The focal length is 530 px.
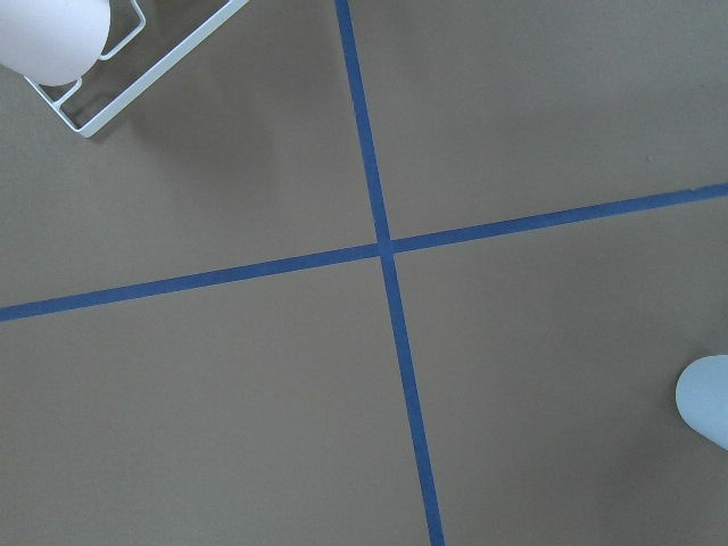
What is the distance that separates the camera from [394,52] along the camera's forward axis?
0.399m

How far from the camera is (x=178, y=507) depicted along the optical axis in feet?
1.259

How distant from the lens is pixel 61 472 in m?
0.385

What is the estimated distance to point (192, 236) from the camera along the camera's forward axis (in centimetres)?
39.2

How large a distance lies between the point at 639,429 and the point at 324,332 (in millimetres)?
241

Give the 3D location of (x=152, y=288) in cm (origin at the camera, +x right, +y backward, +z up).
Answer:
(-15.6, -39.0, -0.9)

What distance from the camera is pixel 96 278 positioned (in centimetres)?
39.1

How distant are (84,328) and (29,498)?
5.14 inches

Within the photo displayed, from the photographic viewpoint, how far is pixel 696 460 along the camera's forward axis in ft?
1.265

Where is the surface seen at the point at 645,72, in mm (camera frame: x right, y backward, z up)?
(212, -398, 154)

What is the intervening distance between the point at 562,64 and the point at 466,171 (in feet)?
0.359

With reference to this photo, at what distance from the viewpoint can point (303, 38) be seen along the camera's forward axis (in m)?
0.399

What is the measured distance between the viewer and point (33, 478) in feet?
1.262

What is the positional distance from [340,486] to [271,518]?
55 mm

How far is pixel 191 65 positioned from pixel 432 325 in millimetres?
266

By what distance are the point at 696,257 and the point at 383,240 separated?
0.233m

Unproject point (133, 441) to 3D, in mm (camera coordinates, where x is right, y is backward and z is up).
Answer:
(-168, -386, -121)

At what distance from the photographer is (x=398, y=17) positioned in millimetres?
400
